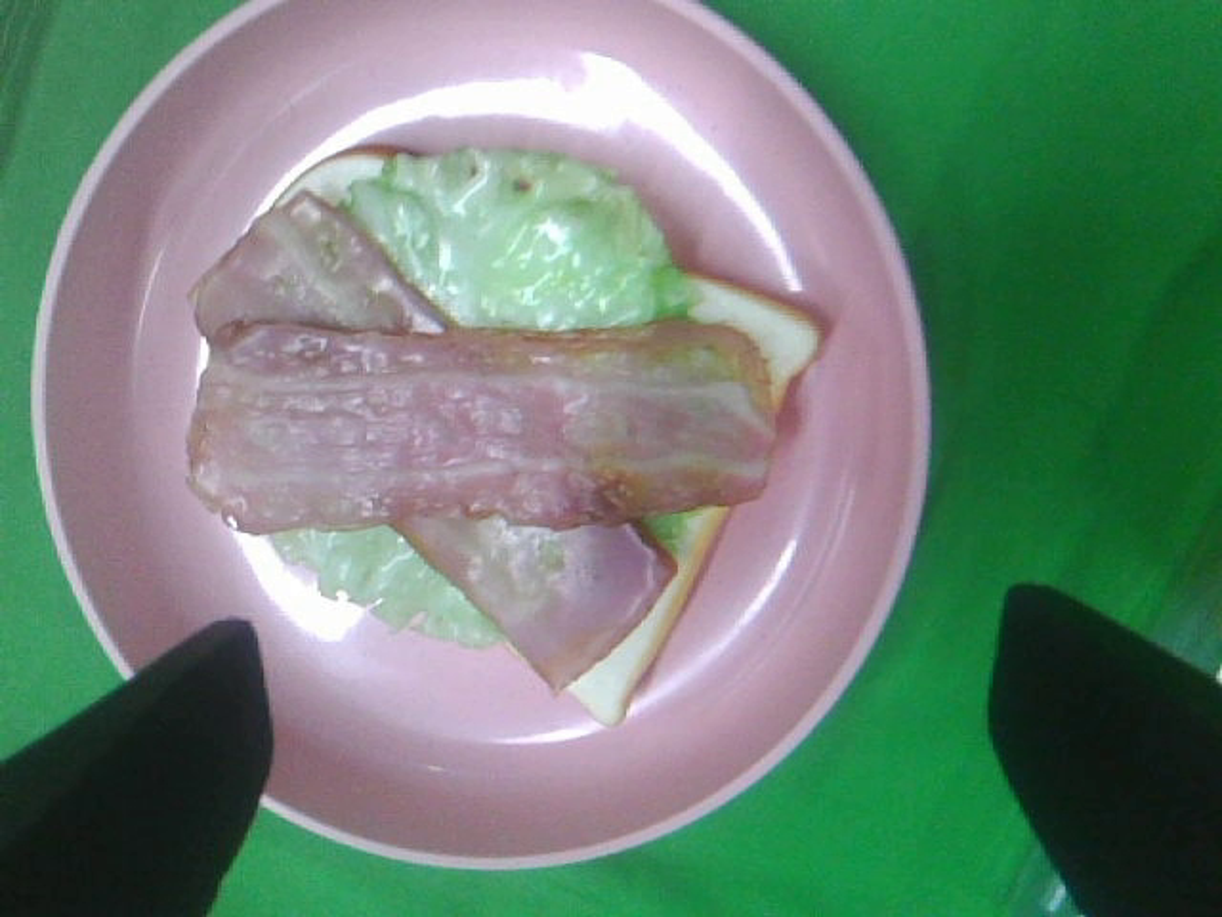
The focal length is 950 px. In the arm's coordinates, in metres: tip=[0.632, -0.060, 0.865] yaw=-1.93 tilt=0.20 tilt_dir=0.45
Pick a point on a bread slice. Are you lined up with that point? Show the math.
Bread slice: at (783, 333)
Spot straight below the gripper: (667, 464)
Gap right in the picture ~ 0.026 m
Gap up in the picture ~ 0.029 m
Picture right, in the arm's axes = (cos(yaw), sin(yaw)) = (cos(-1.93), sin(-1.93)) = (-0.352, -0.936)
Picture up, in the arm's axes = (-sin(yaw), cos(yaw)) = (0.936, -0.352)
Move = gap right * picture right + gap up * picture up = 0.026 * (-0.352, -0.936) + 0.029 * (0.936, -0.352) = (0.018, -0.035) m
New position = tip + move = (0.632, -0.060) + (0.018, -0.035) = (0.650, -0.095) m
Length of the move = sqrt(0.018**2 + (-0.035)**2) = 0.039 m
Lined up (within 0.02 m)? 0.039 >= 0.02, so no
